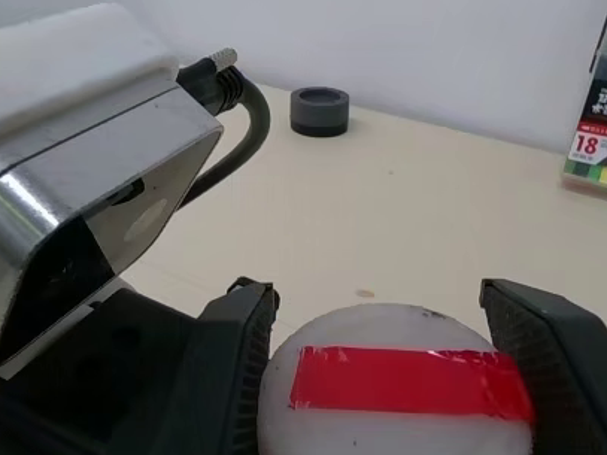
Input: Let me know the length of the red label strip at x=337, y=376.
Output: 3.0cm
